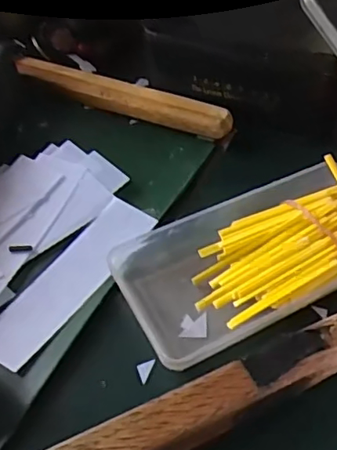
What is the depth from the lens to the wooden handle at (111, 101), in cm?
38.9
